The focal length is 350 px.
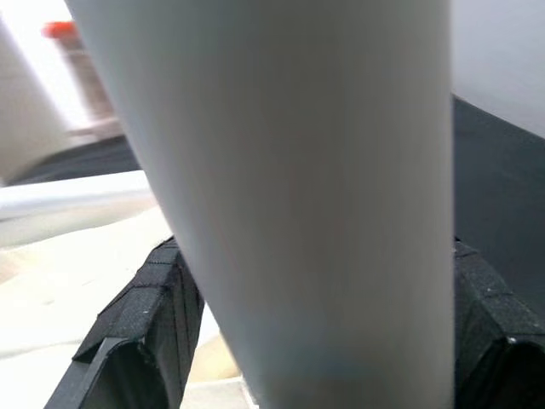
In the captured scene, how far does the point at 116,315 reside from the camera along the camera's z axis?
0.063 meters

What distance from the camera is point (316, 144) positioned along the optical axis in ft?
0.135

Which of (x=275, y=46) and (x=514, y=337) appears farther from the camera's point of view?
(x=514, y=337)

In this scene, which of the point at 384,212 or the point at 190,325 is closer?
the point at 384,212

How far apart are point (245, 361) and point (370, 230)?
36 millimetres

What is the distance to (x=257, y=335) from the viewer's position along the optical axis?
5.8cm

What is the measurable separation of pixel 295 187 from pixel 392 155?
1.3cm

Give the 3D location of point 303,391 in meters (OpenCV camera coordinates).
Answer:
(0.005, 0.034, 0.061)

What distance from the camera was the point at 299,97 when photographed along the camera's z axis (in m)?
0.039

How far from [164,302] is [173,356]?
12 mm

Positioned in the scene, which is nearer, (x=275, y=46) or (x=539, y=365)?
(x=275, y=46)

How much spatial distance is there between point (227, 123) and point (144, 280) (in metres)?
0.044

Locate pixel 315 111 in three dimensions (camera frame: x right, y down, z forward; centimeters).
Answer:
(0.5, -1.0, 3.9)

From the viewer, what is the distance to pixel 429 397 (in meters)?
0.064

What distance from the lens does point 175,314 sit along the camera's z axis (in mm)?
70

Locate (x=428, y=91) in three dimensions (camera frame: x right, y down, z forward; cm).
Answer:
(2.1, -1.4, 4.5)

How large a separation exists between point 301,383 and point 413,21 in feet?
0.192

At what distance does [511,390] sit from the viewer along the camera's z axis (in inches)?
2.37

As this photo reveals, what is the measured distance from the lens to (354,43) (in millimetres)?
38

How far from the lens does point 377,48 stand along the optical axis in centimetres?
3.9

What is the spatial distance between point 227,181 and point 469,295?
0.054 meters
